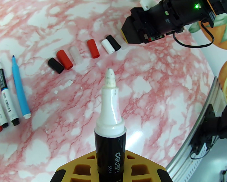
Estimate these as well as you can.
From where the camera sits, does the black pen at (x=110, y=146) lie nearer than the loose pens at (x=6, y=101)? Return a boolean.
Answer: true
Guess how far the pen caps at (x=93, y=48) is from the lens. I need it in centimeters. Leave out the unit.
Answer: 24.0
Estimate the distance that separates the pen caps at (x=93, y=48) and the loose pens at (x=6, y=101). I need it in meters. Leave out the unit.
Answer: 0.191
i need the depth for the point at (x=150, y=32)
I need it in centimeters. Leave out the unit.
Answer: 19.7
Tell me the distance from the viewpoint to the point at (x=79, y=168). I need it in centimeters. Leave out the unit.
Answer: 6.5
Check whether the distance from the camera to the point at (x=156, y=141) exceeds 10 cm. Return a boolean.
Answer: true
